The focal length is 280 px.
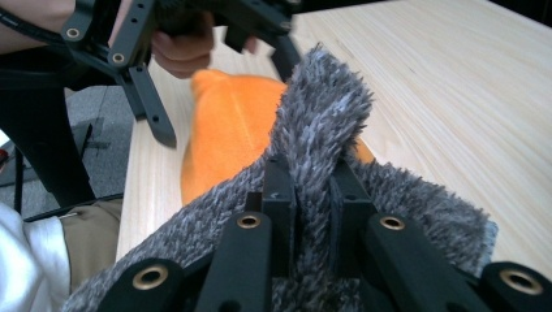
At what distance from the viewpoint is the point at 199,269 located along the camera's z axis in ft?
0.210

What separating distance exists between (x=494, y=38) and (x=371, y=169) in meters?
0.463

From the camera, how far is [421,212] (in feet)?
0.302

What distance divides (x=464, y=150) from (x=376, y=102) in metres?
0.100

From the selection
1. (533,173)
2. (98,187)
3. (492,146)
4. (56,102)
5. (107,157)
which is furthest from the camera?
(107,157)

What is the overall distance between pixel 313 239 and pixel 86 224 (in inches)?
12.74

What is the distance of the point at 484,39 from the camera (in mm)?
411

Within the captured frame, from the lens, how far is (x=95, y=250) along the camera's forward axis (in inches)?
11.49

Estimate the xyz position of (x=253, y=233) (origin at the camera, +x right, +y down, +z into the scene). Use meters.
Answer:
(-0.005, 0.017, 0.063)

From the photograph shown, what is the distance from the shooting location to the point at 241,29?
0.593 ft

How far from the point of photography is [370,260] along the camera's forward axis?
67 mm

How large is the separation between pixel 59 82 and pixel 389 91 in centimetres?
37.3

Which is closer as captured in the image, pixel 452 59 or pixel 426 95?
pixel 426 95

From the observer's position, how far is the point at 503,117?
293mm

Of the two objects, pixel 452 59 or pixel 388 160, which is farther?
pixel 452 59

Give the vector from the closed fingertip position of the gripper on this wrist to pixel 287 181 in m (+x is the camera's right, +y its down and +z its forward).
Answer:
(-0.006, -0.001, -0.029)

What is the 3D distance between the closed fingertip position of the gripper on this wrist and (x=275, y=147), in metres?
0.022

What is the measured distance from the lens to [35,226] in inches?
12.36

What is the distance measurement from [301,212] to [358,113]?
0.035 metres

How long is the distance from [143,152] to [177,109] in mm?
69

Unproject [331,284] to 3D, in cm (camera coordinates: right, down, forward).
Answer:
(1.6, 3.6, 7.9)

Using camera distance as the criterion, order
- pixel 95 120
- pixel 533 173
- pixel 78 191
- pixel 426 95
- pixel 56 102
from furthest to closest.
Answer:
1. pixel 95 120
2. pixel 78 191
3. pixel 56 102
4. pixel 426 95
5. pixel 533 173

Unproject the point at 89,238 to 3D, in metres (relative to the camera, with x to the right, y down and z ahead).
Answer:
(-0.197, 0.087, 0.298)

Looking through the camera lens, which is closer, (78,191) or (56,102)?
(56,102)

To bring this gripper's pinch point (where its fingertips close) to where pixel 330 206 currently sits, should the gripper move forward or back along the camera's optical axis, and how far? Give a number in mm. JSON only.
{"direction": "back", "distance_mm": 30}

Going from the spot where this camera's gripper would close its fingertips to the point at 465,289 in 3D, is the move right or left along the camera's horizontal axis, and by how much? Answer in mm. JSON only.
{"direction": "right", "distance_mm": 24}

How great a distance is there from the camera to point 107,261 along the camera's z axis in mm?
288
